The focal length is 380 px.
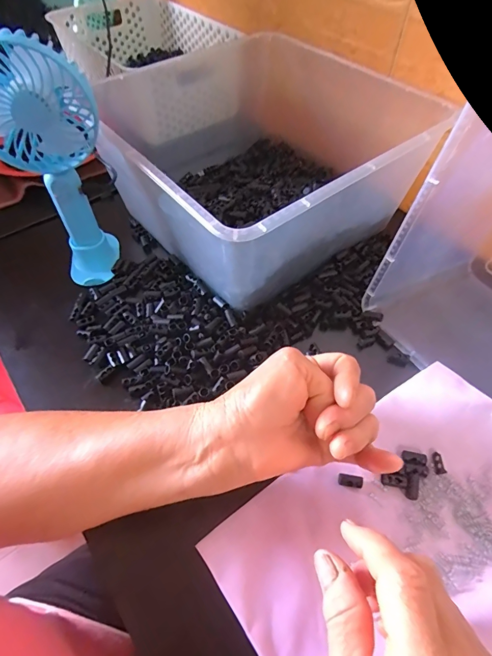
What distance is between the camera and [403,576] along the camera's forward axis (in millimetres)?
173

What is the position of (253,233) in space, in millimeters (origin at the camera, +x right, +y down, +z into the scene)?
(6, -67, 266)

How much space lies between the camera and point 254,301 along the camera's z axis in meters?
0.370

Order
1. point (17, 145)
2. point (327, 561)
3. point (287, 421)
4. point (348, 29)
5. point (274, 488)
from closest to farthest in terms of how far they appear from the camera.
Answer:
point (327, 561)
point (287, 421)
point (274, 488)
point (17, 145)
point (348, 29)

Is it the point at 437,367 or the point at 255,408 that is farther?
the point at 437,367

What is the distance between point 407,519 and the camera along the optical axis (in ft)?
0.931

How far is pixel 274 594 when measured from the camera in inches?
10.09

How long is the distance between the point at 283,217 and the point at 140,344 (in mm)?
186

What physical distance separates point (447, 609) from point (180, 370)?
24.6 centimetres

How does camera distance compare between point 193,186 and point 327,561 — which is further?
point 193,186

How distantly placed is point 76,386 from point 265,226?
22.9cm

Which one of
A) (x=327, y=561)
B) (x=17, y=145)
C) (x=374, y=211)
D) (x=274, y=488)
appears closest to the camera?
(x=327, y=561)

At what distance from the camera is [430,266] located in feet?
1.268

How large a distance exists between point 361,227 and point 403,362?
0.155 m

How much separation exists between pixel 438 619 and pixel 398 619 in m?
0.018

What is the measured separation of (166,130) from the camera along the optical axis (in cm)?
58.3

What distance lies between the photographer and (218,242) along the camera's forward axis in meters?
0.298

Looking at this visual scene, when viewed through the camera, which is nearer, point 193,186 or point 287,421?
point 287,421

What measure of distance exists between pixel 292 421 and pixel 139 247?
30.8 centimetres

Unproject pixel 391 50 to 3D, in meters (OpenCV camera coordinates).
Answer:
(0.164, -0.313, 0.424)

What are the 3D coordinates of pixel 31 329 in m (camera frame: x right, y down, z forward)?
(-0.218, 0.001, 0.382)

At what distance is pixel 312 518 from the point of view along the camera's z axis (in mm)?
282

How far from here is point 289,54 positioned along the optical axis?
0.492m
